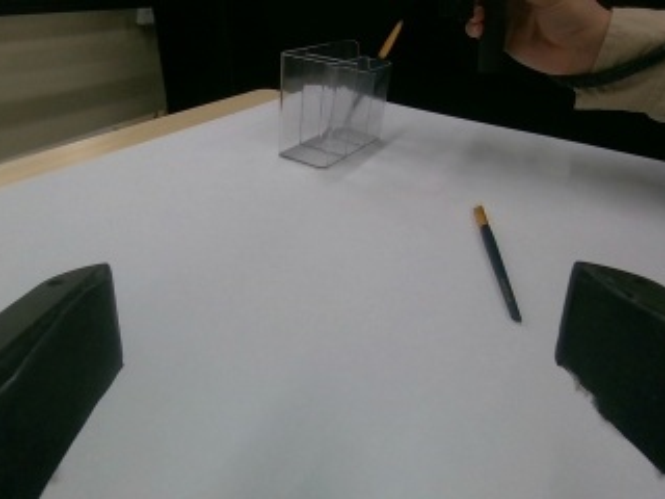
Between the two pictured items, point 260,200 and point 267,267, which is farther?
point 260,200

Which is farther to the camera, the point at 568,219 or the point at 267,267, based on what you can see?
the point at 568,219

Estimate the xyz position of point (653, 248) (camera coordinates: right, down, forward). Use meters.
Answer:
(0.255, -0.001, 0.381)

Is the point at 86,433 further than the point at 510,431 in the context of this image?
No

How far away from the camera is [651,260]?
1.192ft

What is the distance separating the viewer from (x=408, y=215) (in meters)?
0.385

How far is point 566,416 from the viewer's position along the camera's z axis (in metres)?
0.228

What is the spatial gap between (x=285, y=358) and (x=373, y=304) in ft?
0.234

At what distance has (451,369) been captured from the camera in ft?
0.804

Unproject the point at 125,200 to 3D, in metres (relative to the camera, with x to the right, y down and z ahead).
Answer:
(-0.171, -0.040, 0.358)

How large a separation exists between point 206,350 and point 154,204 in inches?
6.73

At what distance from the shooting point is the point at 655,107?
439 millimetres

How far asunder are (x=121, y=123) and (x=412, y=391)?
5.934ft

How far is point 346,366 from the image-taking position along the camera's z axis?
237mm

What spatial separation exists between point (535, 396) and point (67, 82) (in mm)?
1700

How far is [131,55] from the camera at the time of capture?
1638mm

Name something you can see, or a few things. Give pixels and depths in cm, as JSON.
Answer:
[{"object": "container", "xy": [333, 98], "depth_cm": 41.4}]

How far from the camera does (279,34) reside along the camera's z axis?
1.091 meters
